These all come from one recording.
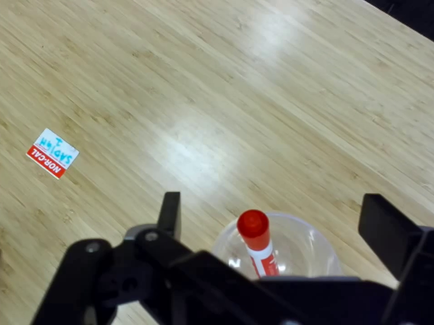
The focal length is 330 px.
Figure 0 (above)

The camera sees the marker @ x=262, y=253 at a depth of 206 mm.
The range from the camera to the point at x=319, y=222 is 326 mm.
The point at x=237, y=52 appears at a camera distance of 367 mm.
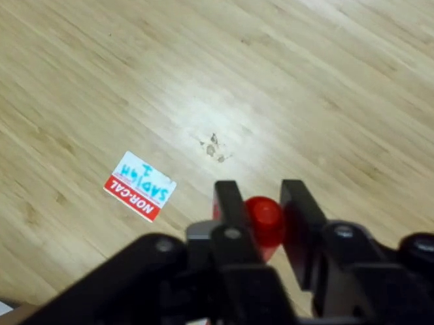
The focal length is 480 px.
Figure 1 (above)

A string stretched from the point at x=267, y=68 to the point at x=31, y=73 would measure 201 mm.
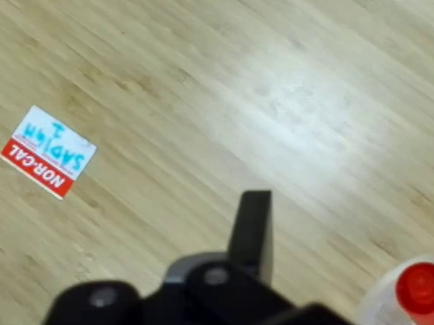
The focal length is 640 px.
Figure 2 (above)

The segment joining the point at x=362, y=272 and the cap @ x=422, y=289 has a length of 152 mm.
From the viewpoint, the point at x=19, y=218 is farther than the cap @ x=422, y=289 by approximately 211 mm.
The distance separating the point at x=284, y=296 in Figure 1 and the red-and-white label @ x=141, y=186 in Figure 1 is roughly 297 mm.
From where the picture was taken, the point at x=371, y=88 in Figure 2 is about 356 mm away.
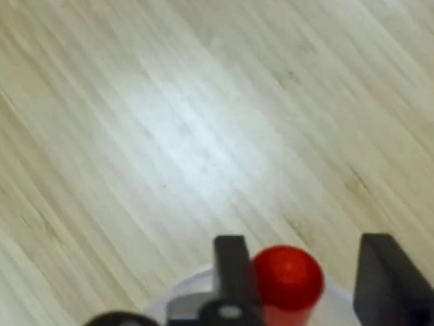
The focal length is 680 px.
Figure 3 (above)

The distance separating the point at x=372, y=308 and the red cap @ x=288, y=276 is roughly 21 mm.
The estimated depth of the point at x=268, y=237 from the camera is 310 mm.
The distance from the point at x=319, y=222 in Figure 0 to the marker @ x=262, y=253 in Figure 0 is 140 mm.
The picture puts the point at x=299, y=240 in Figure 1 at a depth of 145 mm.
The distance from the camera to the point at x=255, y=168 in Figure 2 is 370 mm.
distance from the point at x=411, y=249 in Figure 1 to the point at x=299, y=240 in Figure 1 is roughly 32 mm
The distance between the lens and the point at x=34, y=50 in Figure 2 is 418 mm.
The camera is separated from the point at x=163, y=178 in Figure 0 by 348 mm.
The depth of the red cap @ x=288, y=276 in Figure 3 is 165 mm.
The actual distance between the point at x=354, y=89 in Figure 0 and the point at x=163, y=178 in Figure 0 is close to 219 mm.
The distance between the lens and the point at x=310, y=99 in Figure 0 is 350 mm.
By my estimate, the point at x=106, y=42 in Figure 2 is 406 mm from the camera.
